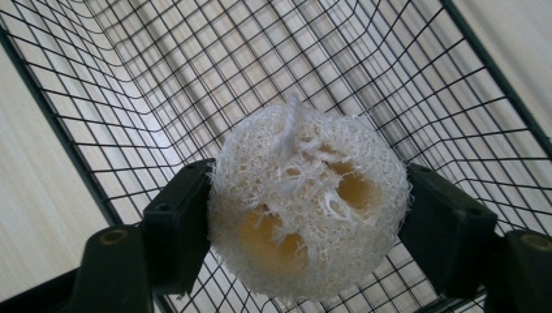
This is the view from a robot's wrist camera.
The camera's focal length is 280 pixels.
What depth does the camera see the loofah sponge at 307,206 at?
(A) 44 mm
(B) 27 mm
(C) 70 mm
C
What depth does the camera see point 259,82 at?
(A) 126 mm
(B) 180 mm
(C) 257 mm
B
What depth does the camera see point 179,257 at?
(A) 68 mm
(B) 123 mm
A
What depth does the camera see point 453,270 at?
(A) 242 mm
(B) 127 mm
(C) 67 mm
C
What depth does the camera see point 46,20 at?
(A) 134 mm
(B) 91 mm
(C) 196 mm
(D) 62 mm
C
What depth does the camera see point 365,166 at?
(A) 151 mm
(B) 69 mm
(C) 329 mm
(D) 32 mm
B
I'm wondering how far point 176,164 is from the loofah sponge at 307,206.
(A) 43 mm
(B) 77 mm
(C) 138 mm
C
